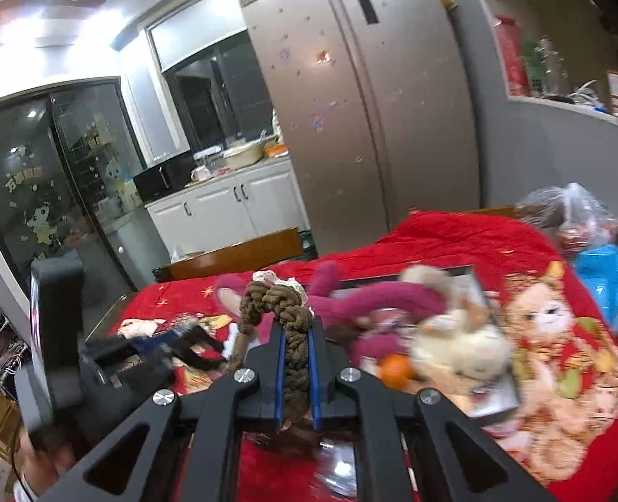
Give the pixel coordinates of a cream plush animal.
column 465, row 346
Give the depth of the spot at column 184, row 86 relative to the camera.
174.7cm.
